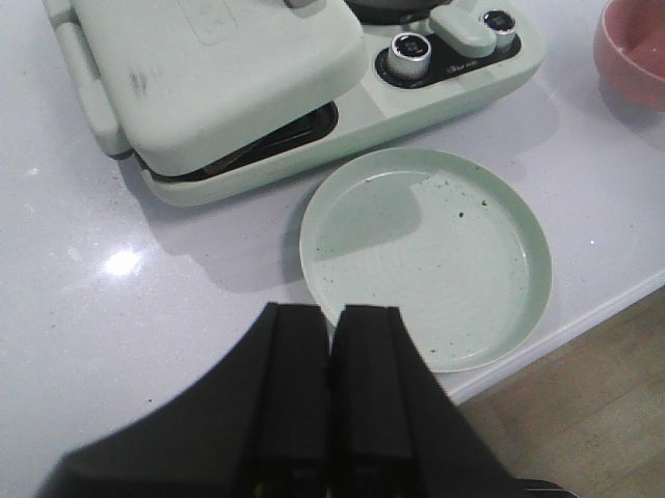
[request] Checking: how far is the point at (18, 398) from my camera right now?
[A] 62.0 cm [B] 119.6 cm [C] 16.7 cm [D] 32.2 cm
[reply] D
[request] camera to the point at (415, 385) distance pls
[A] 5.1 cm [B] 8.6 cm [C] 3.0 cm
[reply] B
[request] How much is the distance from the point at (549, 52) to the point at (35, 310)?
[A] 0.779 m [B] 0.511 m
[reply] B
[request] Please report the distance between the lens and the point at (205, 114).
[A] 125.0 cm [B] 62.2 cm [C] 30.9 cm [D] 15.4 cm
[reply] C
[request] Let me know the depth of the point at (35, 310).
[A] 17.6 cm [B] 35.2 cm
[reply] B
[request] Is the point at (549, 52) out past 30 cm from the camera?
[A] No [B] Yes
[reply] B
